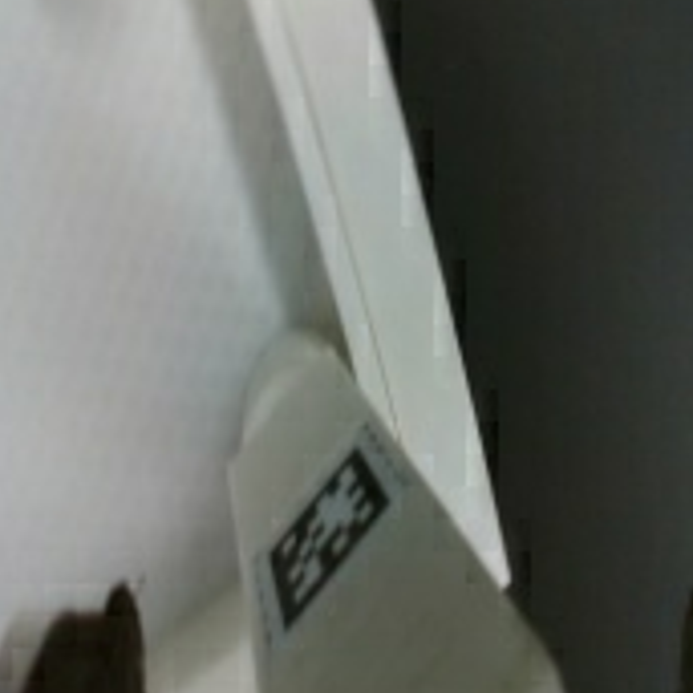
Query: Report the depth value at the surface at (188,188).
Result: 7.4 inches
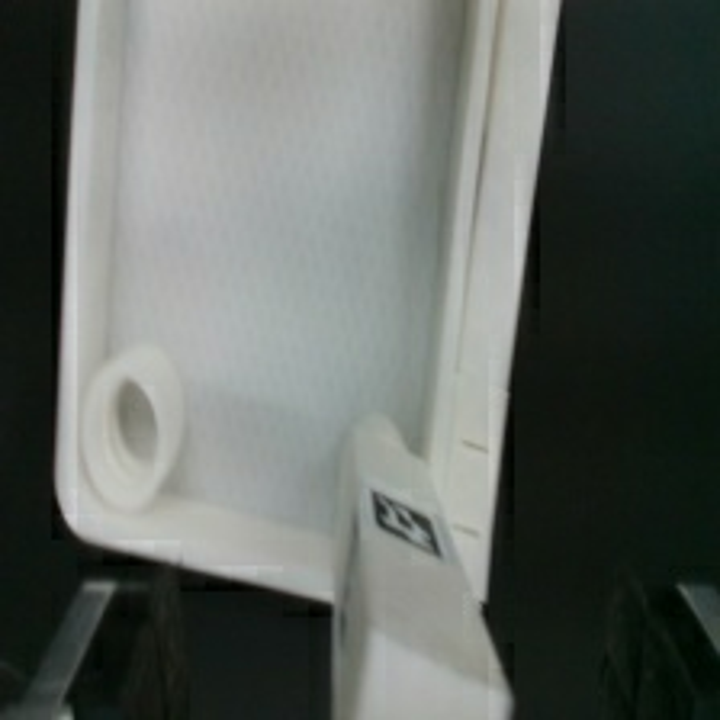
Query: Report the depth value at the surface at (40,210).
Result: 8.6 inches
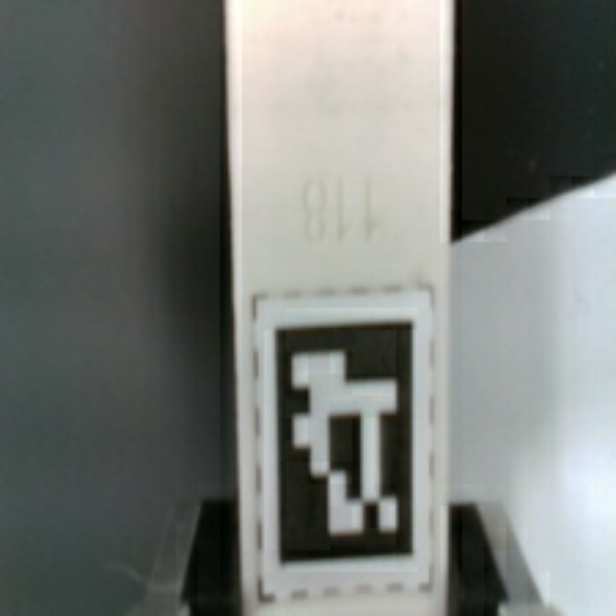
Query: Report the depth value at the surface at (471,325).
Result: 3.9 inches
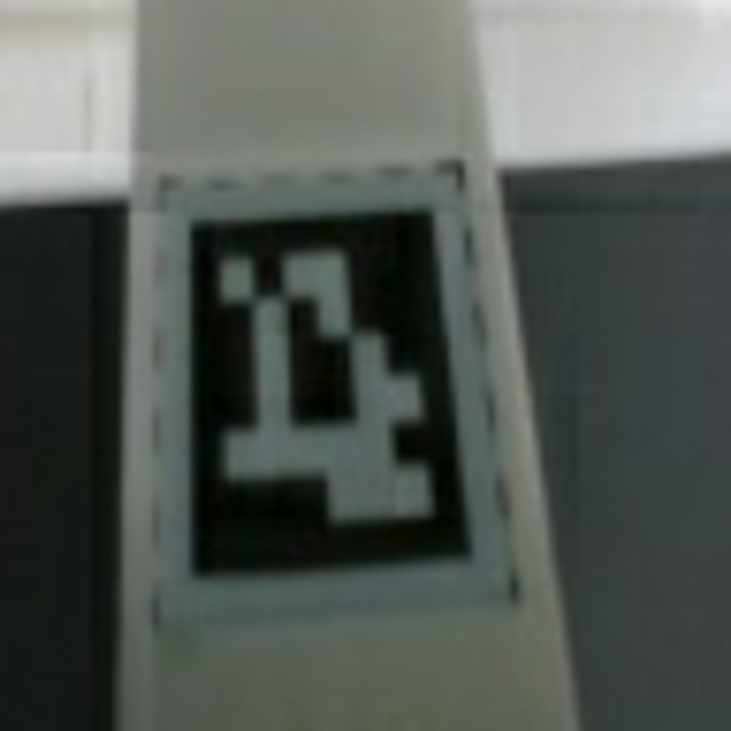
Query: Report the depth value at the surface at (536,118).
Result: 9.9 inches
